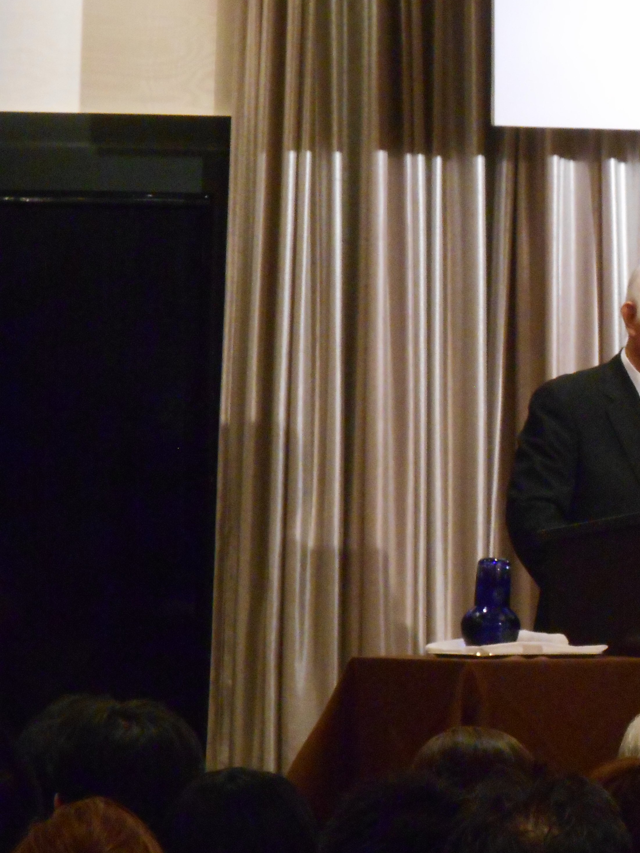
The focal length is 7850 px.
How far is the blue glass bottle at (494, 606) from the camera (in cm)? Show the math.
Opposite edges: (490, 557), (490, 644)
Actual size ≈ 16.3 cm
Apparent size = 644 - 557 = 87 px
Depth = focal length × actual size / apparent size = 7850 × 16.3 / 87 = 1470.7 cm
